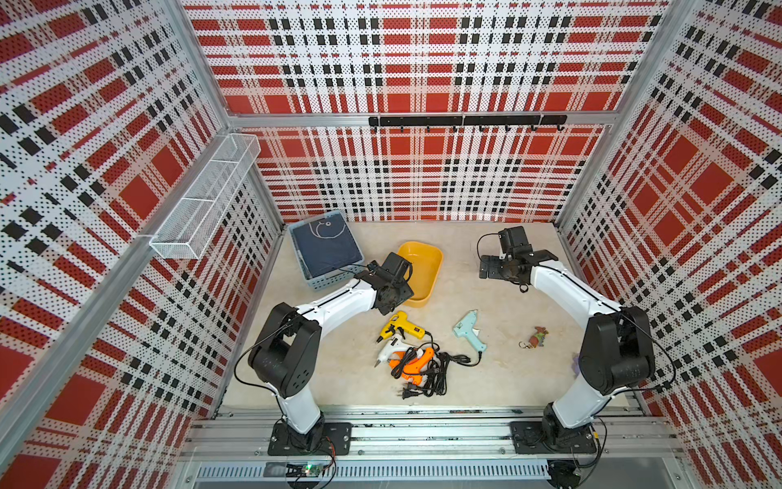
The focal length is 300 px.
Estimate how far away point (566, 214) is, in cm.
120.5
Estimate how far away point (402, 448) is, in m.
0.74
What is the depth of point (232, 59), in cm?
80.0
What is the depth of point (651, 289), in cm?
82.6
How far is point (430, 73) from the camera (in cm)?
83.2
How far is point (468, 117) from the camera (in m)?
0.91
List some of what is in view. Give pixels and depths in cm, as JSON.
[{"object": "dark blue folded cloth", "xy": [324, 245], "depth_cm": 108.2}, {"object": "red green toy keychain", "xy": [537, 340], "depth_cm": 90.4}, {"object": "white wire mesh shelf", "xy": [186, 233], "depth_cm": 69.5}, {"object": "aluminium base rail", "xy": [388, 445], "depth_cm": 74.2}]
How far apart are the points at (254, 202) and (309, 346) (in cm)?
83.3
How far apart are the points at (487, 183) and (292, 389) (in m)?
0.96
